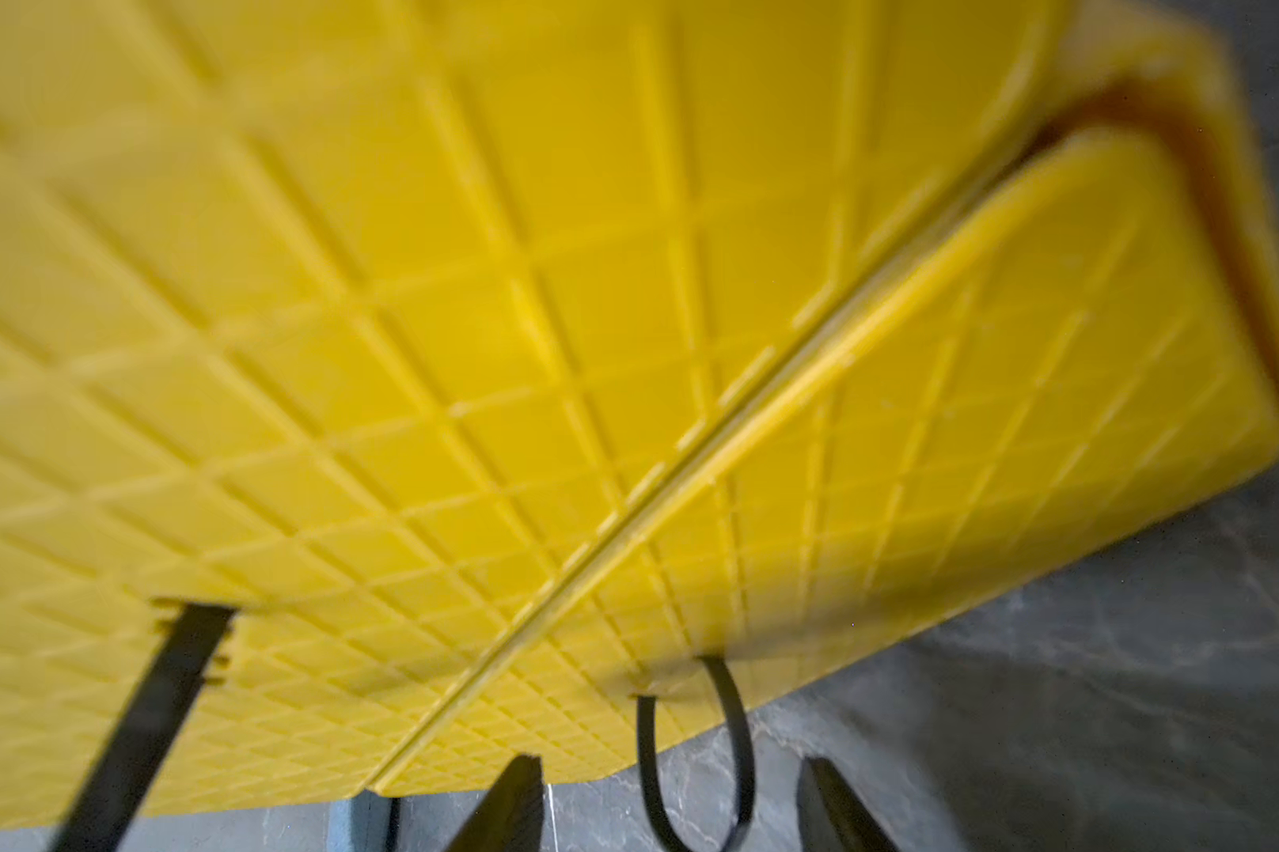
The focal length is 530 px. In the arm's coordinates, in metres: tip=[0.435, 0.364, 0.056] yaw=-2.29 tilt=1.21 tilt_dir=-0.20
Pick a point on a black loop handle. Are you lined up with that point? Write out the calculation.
Black loop handle: pixel (742, 729)
Going straight down, the gripper lands at: (679, 779)
Offset right in the picture ≈ 0.011 m
Offset up in the picture ≈ 0.007 m
Picture right, in the arm's axes = (cos(yaw), sin(yaw)) = (cos(-2.29), sin(-2.29)) = (-0.659, -0.752)
Picture up, in the arm's axes = (-sin(yaw), cos(yaw)) = (0.752, -0.659)
Move = offset right × picture right + offset up × picture up = 0.011 × (-0.659, -0.752) + 0.007 × (0.752, -0.659) = (-0.002, -0.013) m
Target = tip + move = (0.435, 0.364) + (-0.002, -0.013) = (0.433, 0.351) m
Length of the move = √((-0.002)² + (-0.013)²) = 0.013 m
Lined up (within 0.02 m)? 0.013 < 0.02, so yes
